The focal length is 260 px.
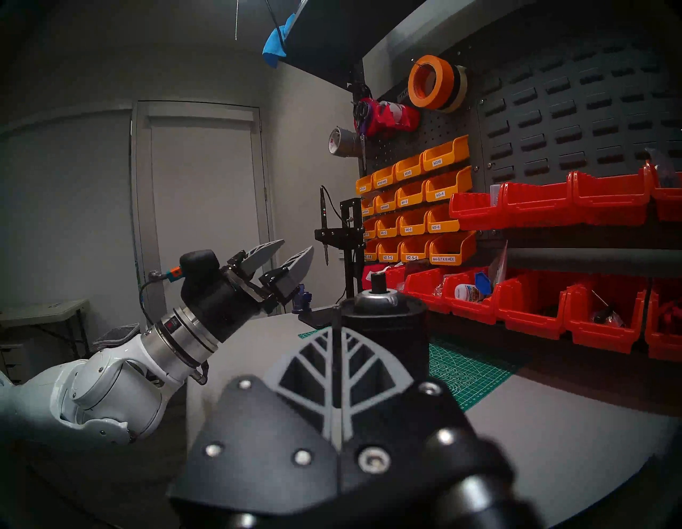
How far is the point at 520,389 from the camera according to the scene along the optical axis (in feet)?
1.143

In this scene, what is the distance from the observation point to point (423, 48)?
0.758 m

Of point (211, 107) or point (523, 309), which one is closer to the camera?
point (523, 309)

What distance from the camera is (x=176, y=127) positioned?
1.973 m

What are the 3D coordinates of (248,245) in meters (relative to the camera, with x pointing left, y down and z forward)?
(0.789, -0.148, 2.301)

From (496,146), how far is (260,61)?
2.576 meters

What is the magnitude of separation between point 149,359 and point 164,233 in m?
2.127

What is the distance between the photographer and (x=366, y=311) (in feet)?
0.515

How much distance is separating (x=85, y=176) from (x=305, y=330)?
230.5cm

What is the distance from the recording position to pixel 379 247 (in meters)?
0.816

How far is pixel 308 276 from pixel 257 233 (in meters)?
0.808

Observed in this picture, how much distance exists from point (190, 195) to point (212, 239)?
0.415 metres

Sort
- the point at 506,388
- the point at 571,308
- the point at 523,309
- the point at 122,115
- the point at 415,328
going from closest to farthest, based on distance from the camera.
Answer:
1. the point at 415,328
2. the point at 571,308
3. the point at 506,388
4. the point at 523,309
5. the point at 122,115

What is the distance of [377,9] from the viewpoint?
24.13 inches

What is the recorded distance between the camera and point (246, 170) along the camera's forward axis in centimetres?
225.7

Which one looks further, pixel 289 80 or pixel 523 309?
pixel 289 80

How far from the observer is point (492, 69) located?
49.3 centimetres

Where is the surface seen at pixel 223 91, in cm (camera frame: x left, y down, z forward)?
(100.0, -151.0, 208.3)

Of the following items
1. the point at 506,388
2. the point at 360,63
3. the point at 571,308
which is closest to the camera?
the point at 571,308

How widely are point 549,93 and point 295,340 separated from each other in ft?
2.535

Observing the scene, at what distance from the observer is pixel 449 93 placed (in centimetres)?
52.0

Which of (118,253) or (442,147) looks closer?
(442,147)

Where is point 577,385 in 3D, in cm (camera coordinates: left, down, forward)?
(-37.0, 18.8, 31.9)
